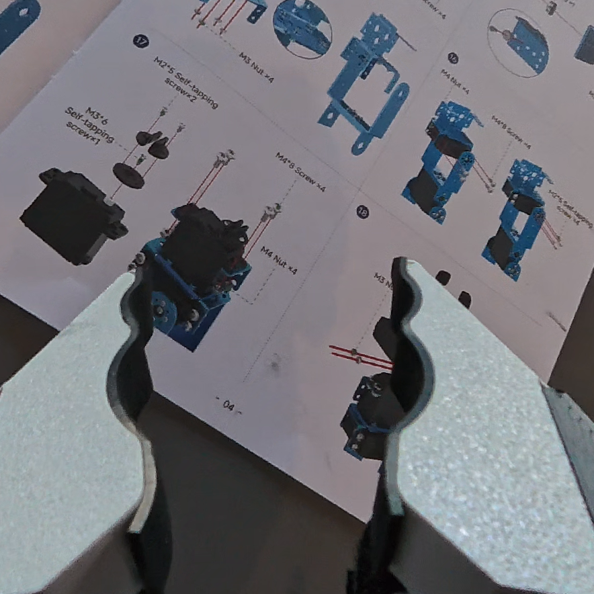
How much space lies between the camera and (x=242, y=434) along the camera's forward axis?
0.562ft

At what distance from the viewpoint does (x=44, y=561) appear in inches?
2.48

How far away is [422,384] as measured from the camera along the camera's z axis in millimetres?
97

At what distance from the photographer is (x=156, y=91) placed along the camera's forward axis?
18.3 cm

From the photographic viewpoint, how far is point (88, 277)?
164mm

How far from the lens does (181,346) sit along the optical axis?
17.0cm

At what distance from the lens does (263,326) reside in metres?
0.18

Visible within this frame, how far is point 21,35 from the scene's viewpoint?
167mm
